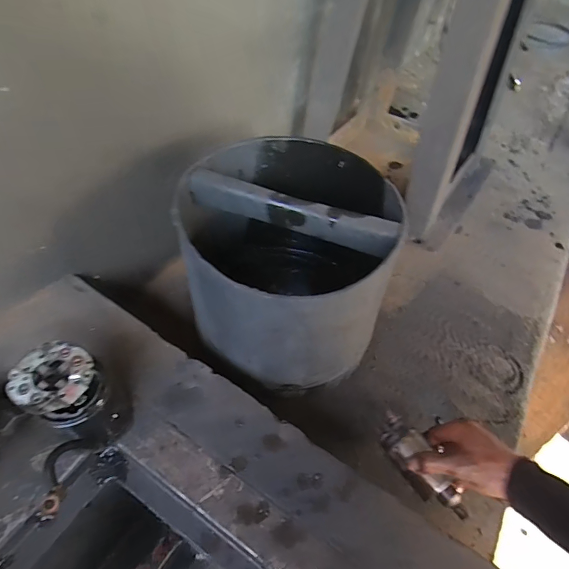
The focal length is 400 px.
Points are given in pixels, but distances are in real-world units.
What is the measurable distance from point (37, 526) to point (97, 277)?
0.365m

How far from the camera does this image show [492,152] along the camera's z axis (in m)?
1.113

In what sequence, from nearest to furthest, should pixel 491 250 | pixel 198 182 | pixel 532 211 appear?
pixel 198 182
pixel 491 250
pixel 532 211

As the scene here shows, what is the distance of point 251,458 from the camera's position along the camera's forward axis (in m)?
0.454

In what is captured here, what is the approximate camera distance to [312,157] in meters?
0.607

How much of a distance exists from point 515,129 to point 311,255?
872 mm

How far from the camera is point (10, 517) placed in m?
0.415

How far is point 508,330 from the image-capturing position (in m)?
0.752

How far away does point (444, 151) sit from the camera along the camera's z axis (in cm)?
75.2

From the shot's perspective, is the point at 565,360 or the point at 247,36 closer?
the point at 247,36

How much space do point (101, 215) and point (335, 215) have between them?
36.3 centimetres

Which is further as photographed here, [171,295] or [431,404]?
[171,295]

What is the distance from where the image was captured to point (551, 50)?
1521 mm

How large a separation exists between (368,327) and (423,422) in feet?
0.652

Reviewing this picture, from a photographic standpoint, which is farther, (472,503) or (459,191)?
(459,191)

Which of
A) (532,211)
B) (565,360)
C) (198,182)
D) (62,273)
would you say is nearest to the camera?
(198,182)

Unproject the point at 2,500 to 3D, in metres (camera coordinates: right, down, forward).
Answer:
(-0.300, 0.230, 0.423)

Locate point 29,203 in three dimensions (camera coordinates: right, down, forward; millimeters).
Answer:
(-332, -106, 520)

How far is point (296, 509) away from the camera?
0.425 metres

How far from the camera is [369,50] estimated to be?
1042 mm

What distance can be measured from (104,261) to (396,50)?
0.896 m

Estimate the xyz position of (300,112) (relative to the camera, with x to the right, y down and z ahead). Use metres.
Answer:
(0.039, -0.416, 0.965)

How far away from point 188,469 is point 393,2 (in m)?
1.082
